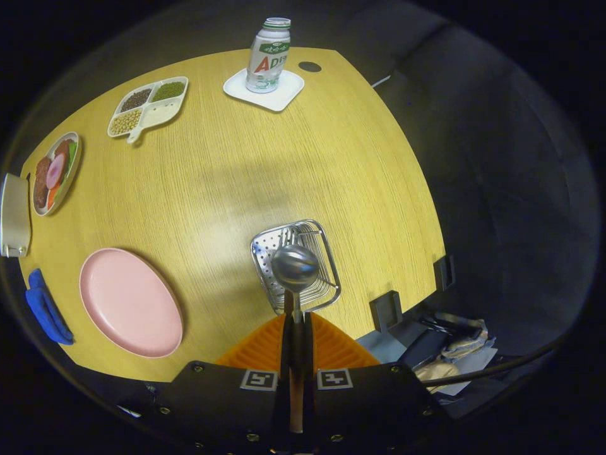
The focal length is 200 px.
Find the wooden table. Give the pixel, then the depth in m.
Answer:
[245, 165], 0.296 m

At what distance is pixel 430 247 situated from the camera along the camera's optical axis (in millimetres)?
377

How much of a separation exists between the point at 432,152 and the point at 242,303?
0.681 m

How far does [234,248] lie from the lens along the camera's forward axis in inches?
10.98

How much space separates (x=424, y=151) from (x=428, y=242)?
13.87 inches

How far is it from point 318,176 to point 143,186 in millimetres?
293

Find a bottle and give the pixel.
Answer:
(269,55)

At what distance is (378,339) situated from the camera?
114.2 cm

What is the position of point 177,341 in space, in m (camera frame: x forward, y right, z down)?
(0.212, -0.188, 0.195)

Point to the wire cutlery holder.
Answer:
(269, 245)

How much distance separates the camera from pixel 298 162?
32.0 centimetres

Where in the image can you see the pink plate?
(130, 301)

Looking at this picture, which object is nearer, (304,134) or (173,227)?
(173,227)

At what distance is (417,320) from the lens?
1050 millimetres

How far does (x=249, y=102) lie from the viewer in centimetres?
30.6

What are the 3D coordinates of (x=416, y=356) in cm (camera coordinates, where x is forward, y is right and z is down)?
(71.1, 58.9, 75.8)

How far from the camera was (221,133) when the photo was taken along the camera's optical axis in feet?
0.944

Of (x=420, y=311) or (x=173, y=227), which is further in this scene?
(x=420, y=311)

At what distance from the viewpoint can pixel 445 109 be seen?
0.393 meters

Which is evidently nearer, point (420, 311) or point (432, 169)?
point (432, 169)

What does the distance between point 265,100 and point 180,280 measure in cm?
38.4

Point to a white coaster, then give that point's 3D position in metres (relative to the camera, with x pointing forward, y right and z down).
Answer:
[285, 95], at (0.321, -0.034, -0.303)

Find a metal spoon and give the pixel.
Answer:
(294, 267)
